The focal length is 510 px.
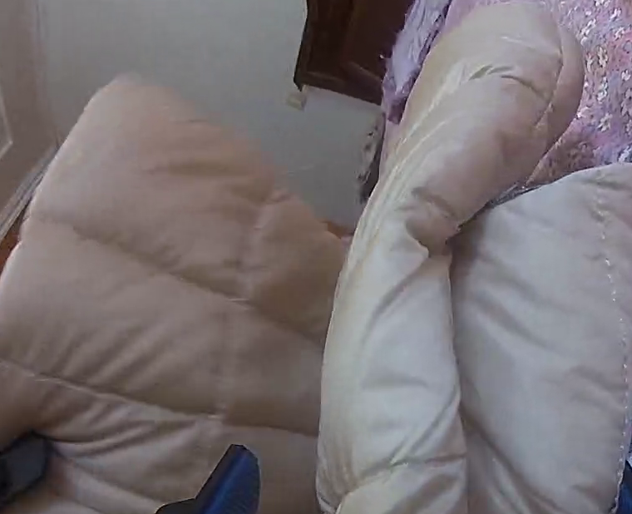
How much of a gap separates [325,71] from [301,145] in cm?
48.4

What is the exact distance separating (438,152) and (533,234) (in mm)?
28

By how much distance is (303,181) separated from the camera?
278.9cm

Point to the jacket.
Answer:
(471, 412)

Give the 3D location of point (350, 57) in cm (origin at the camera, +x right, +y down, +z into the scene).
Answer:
(11.7, -85.1, 207.6)

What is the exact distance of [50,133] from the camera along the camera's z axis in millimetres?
2905

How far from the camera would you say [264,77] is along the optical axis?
233.5 centimetres

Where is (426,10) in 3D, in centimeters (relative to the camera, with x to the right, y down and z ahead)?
(30.9, -78.9, 146.6)

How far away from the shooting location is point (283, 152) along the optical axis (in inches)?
105.22

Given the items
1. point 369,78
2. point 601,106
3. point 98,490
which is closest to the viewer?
point 98,490

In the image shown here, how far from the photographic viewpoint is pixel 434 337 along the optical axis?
0.318ft

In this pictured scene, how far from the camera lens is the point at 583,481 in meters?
0.083

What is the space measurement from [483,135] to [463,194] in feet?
0.049

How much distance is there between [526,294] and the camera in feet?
0.333

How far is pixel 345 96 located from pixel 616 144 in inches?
89.27

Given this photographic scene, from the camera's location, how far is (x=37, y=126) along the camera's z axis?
2.745 meters

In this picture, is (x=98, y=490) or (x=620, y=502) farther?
(x=98, y=490)

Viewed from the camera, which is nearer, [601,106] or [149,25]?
[601,106]
